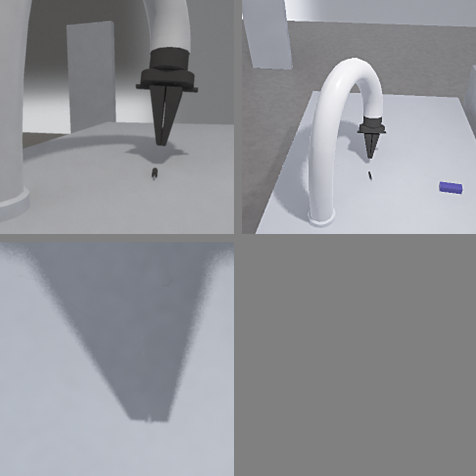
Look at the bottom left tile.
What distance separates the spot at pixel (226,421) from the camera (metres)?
Its depth is about 0.129m.
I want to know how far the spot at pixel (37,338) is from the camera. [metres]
0.125m, roughly.
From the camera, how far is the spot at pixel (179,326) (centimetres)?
It's roughly 11.4cm from the lens.
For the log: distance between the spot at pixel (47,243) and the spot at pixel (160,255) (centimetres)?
About 4.2cm.
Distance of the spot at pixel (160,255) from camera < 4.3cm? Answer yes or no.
no
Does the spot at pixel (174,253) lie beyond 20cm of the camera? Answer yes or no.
no
